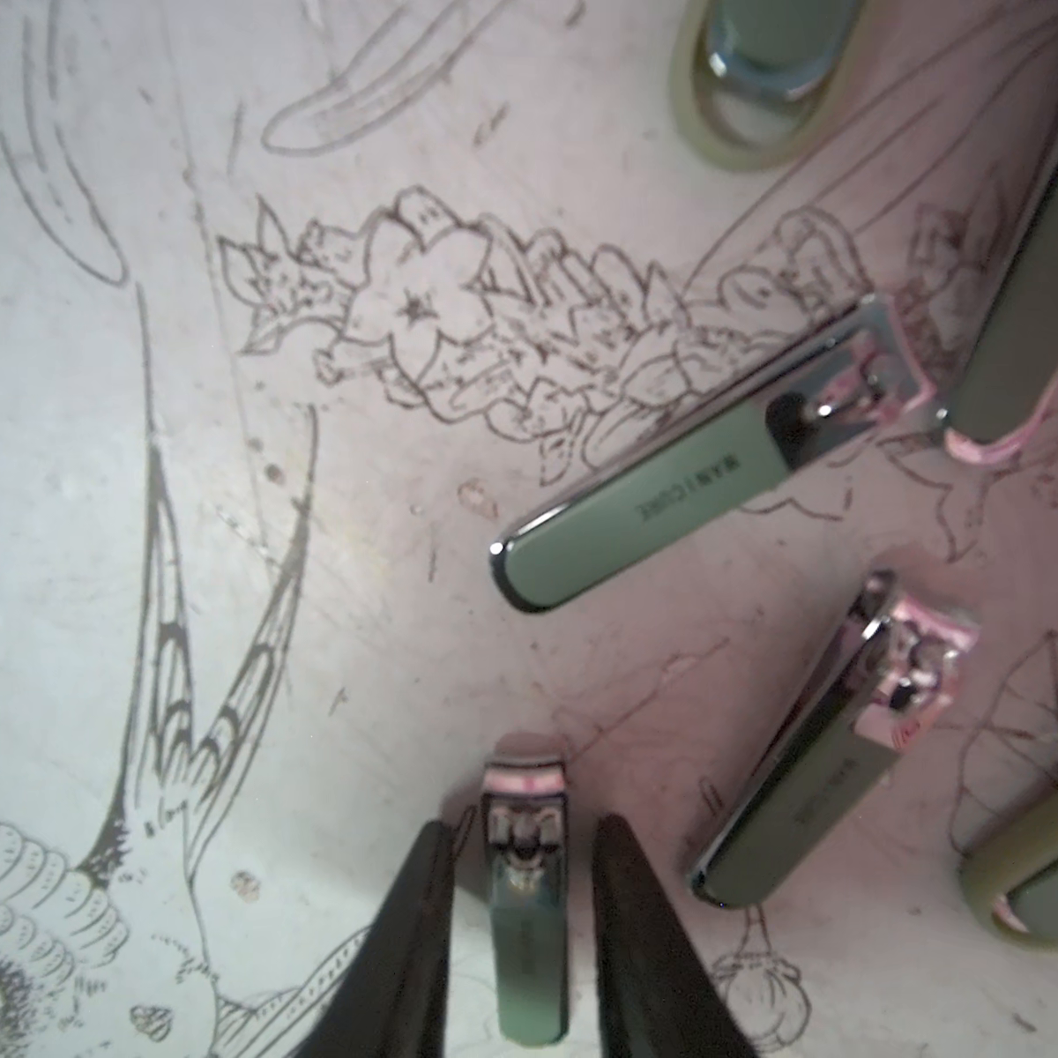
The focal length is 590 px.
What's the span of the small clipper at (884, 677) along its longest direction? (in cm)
5.2 cm
